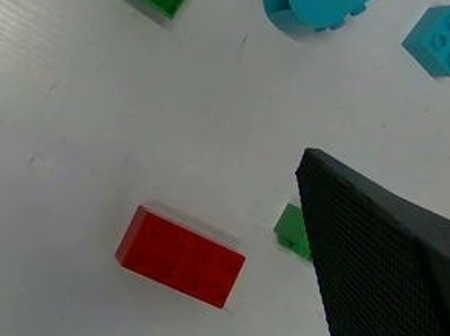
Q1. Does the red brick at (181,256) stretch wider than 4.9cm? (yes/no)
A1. no

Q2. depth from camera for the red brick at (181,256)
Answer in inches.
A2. About 12.6in from the camera.

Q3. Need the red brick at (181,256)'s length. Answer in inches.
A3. I'd guess 2.6in.

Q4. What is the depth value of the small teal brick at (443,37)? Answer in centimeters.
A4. Looks like 35.7cm.

